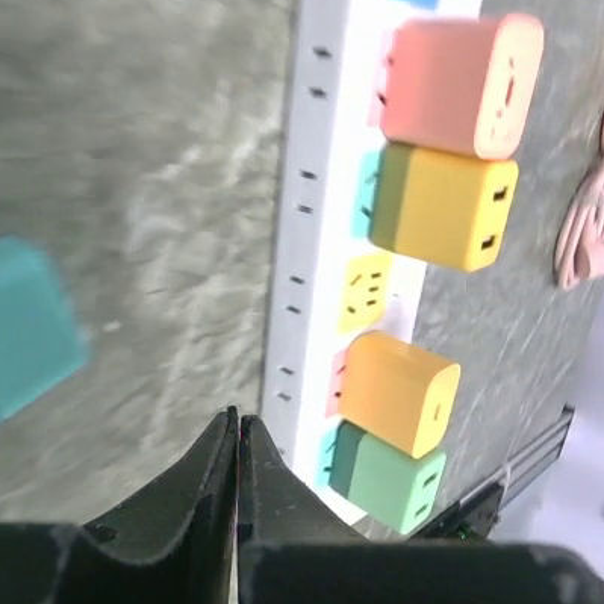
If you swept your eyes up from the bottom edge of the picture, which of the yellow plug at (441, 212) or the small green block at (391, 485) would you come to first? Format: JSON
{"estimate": "the small green block"}

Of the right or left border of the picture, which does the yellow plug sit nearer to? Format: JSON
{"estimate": "right"}

